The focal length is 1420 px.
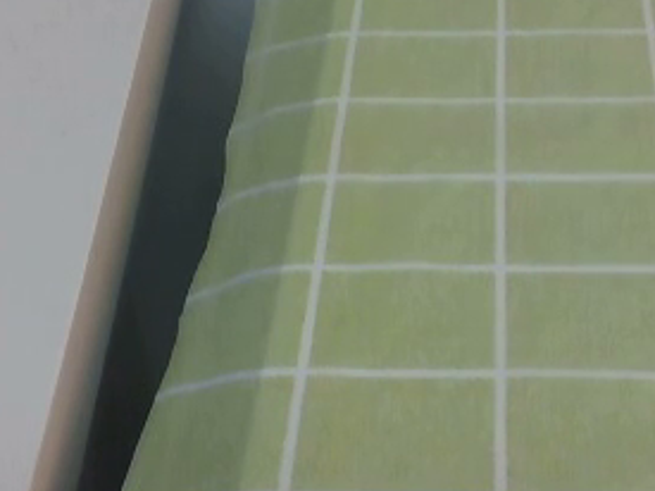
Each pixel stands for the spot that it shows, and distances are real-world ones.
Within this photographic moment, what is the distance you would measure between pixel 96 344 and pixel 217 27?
0.945 feet

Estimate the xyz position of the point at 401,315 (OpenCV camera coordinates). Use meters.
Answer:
(0.019, 0.018, 0.371)

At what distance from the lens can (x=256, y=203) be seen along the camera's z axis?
41.9 cm

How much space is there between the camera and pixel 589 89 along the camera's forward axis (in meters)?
0.45

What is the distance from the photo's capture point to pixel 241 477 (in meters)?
0.33

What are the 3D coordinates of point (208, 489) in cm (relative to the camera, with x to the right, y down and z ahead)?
(-2.7, 5.6, 32.9)

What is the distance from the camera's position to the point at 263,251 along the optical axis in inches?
15.73

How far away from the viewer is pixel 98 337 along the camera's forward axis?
1.316 feet

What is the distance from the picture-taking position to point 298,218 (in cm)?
41.0

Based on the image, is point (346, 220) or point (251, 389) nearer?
point (251, 389)

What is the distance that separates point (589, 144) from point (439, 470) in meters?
0.14

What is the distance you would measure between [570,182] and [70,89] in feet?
0.57

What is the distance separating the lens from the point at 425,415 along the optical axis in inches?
13.44

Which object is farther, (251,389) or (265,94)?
(265,94)

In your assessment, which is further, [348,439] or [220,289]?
[220,289]

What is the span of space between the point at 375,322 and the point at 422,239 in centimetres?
3.7

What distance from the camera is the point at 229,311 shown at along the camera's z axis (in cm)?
38.2

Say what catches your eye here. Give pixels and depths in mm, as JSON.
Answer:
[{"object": "green checked cloth", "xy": [579, 299], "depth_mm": 372}]
